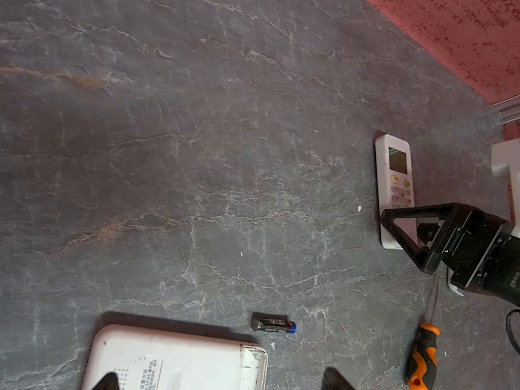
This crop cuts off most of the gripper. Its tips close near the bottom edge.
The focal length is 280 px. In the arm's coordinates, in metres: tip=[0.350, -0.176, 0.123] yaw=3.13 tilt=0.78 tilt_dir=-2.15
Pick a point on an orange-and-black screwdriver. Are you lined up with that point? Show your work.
Orange-and-black screwdriver: at (422, 363)
Where the gripper would land if lowered vertically: (146, 336)
Offset right in the image ~ 0.315 m
Offset up in the image ~ -0.055 m
Image right, in the arm's axes = (cos(yaw), sin(yaw)) = (cos(3.13), sin(3.13)) = (-1.000, 0.012)
Image up, in the arm's axes = (-sin(yaw), cos(yaw)) = (-0.012, -1.000)
Move = offset right * image right + offset up * image up = 0.315 * (-1.000, 0.012) + (-0.055) * (-0.012, -1.000) = (-0.314, 0.059) m
Target = tip + move = (0.350, -0.176) + (-0.314, 0.059) = (0.036, -0.117) m
Distance to move = sqrt((-0.314)**2 + 0.059**2) = 0.319 m
Lined up (within 0.02 m)? 0.319 >= 0.02, so no
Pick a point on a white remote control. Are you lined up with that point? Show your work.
White remote control: at (392, 149)
Where the gripper would land if lowered vertically: (146, 336)
Offset right in the image ~ 0.292 m
Offset up in the image ~ 0.179 m
Image right, in the arm's axes = (cos(yaw), sin(yaw)) = (cos(3.13), sin(3.13)) = (-1.000, 0.012)
Image up, in the arm's axes = (-sin(yaw), cos(yaw)) = (-0.012, -1.000)
Move = offset right * image right + offset up * image up = 0.292 * (-1.000, 0.012) + 0.179 * (-0.012, -1.000) = (-0.294, -0.175) m
Target = tip + move = (0.350, -0.176) + (-0.294, -0.175) = (0.056, -0.351) m
Distance to move = sqrt((-0.294)**2 + (-0.175)**2) = 0.342 m
Lined up (within 0.02 m)? 0.342 >= 0.02, so no
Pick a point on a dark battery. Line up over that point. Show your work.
Dark battery: at (263, 322)
Where the gripper would land if lowered vertically: (146, 336)
Offset right in the image ~ 0.100 m
Offset up in the image ~ 0.000 m
Image right, in the arm's axes = (cos(yaw), sin(yaw)) = (cos(3.13), sin(3.13)) = (-1.000, 0.012)
Image up, in the arm's axes = (-sin(yaw), cos(yaw)) = (-0.012, -1.000)
Move = offset right * image right + offset up * image up = 0.100 * (-1.000, 0.012) + 0.000 * (-0.012, -1.000) = (-0.100, 0.001) m
Target = tip + move = (0.350, -0.176) + (-0.100, 0.001) = (0.250, -0.175) m
Distance to move = sqrt((-0.100)**2 + 0.001**2) = 0.100 m
Lined up before the move (within 0.02 m)? 0.100 >= 0.02, so no
